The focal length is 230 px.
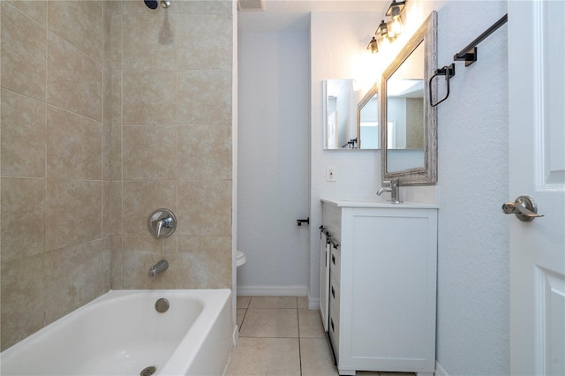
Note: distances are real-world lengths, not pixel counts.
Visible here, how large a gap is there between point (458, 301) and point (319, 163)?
1280 millimetres

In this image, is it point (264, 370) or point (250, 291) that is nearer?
point (264, 370)

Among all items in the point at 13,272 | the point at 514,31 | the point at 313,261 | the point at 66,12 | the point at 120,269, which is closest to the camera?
the point at 514,31

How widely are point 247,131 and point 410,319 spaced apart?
74.9 inches

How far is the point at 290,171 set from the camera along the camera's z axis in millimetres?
2256

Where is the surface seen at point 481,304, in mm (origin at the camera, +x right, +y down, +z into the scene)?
(797, 469, 929)

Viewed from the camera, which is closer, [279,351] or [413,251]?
[413,251]

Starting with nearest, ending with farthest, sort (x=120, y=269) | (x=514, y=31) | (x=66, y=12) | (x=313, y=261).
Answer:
1. (x=514, y=31)
2. (x=66, y=12)
3. (x=120, y=269)
4. (x=313, y=261)

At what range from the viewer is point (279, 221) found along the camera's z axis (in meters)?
2.26

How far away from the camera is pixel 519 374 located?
0.68m

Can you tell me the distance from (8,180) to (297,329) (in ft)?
5.72

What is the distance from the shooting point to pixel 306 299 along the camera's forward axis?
7.01 ft

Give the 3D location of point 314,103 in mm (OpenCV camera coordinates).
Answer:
(278, -726, 1998)

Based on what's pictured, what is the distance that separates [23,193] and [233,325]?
1.26 metres

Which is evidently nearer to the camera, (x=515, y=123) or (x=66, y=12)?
(x=515, y=123)

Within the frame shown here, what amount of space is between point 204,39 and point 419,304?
1.92 metres

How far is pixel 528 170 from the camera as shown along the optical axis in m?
0.64

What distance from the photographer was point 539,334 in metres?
0.62

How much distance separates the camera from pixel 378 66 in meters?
1.92

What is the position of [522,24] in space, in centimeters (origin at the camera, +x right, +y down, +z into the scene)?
(68, -46, 65)

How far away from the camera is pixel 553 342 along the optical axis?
1.92ft

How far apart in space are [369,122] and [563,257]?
153 centimetres

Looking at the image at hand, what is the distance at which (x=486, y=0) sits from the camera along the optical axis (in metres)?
0.91
